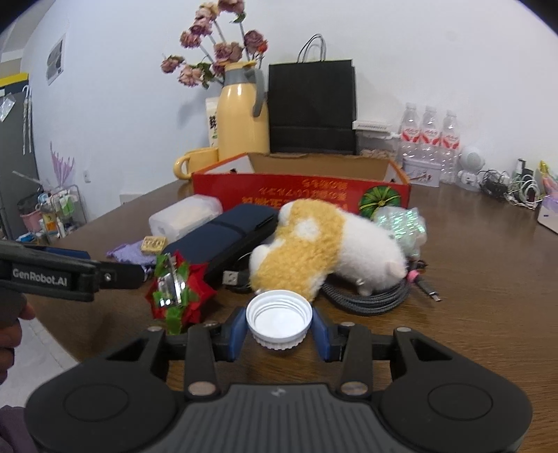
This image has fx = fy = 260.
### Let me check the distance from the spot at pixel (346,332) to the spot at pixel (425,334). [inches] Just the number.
5.0

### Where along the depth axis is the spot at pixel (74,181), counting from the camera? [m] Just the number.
1.402

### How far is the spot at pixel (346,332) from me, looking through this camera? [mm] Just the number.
97

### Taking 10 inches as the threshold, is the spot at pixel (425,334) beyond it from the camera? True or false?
false

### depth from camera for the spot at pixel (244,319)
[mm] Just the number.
124

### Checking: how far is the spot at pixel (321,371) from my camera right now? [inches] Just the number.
6.3

